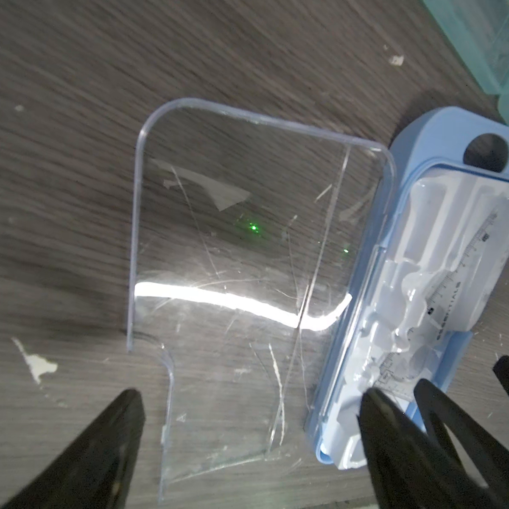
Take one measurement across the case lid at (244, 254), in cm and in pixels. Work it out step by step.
Real size ≈ 17.8 cm
Opposite edges: (190, 482), (277, 119)
Apparent size = √((277 − 190)² + (482 − 119)²) = 373 px
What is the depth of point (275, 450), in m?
0.177
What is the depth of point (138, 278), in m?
0.106
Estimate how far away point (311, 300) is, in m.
0.144
